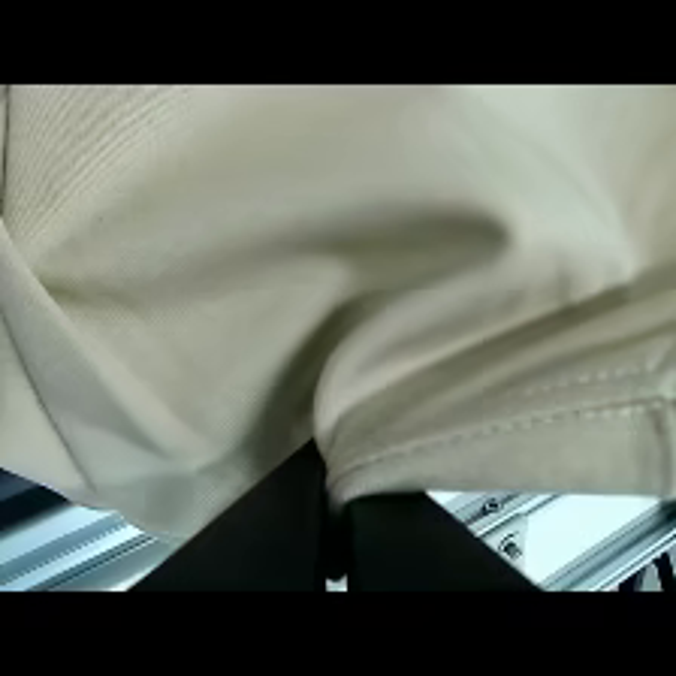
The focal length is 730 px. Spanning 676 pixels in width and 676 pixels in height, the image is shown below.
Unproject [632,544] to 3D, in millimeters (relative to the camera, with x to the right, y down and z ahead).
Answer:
(235, 145, 538)

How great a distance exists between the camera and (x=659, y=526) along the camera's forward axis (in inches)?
21.63

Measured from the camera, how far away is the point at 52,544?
0.287 m

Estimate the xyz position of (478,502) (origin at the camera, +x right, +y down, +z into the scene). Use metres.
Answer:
(0.094, 0.088, 0.419)

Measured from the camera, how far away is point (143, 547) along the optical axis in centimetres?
30.9

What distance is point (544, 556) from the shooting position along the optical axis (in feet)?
1.573

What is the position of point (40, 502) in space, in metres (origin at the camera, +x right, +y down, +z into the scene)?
(-0.105, 0.059, 0.278)

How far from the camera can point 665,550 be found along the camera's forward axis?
0.567m

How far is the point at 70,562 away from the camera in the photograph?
0.294 m

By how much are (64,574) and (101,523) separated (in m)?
0.026

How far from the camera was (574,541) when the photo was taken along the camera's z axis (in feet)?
1.617

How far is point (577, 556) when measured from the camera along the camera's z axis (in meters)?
0.503

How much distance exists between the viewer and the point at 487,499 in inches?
16.57
